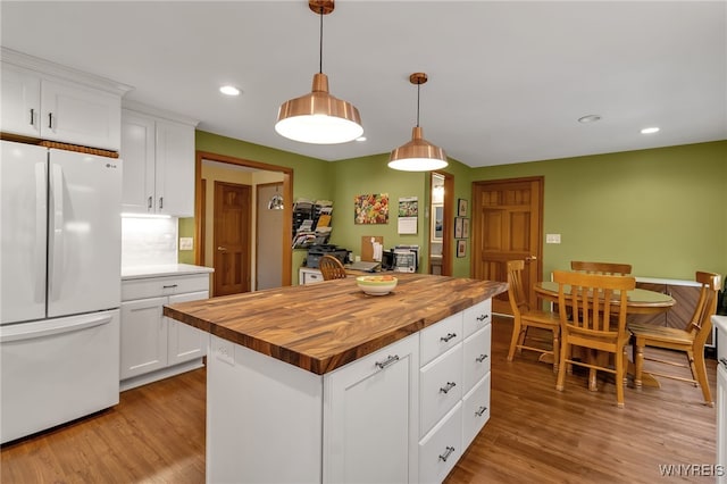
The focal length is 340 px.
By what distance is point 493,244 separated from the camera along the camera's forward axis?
5.30 m

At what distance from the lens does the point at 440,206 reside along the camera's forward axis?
19.0 ft

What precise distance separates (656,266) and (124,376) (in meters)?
5.56

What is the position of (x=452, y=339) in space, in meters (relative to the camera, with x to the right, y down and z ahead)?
(0.44, 0.48, 1.69)

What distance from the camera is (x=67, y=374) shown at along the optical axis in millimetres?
2182

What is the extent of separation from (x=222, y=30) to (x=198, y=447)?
2332 millimetres

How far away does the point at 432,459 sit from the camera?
1.53 metres

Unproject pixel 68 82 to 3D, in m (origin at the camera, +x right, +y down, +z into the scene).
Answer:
(-1.93, -1.05, 2.23)

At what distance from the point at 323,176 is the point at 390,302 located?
356cm

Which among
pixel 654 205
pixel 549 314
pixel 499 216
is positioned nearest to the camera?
pixel 549 314

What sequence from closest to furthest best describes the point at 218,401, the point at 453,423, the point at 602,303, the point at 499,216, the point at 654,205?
the point at 218,401
the point at 453,423
the point at 602,303
the point at 654,205
the point at 499,216

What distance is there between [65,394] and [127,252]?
50.0 inches

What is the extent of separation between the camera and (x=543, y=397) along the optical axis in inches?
103

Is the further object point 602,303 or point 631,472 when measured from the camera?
point 602,303

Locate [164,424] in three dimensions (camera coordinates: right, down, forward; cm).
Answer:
(-130, 119, 222)

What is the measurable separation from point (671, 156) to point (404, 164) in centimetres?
377

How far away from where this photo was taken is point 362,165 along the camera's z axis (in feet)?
15.5

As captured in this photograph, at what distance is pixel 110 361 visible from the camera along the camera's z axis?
7.82 feet

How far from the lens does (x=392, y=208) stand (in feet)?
14.8

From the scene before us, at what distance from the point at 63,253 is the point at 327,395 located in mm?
2146

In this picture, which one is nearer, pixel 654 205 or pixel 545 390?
pixel 545 390

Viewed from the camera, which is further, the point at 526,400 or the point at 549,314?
the point at 549,314

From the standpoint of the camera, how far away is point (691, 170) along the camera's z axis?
12.6 feet
